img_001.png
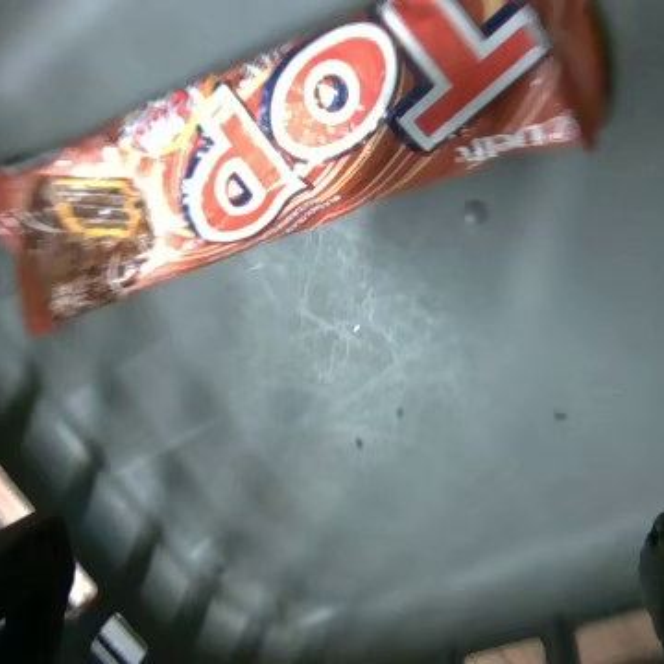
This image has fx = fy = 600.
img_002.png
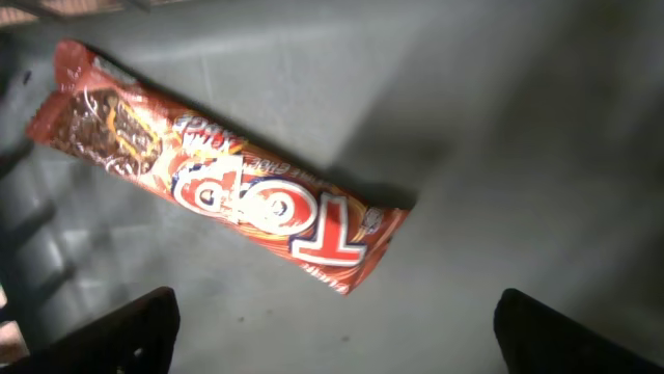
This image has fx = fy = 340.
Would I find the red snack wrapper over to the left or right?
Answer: Left
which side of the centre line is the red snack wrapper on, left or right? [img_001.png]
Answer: Right
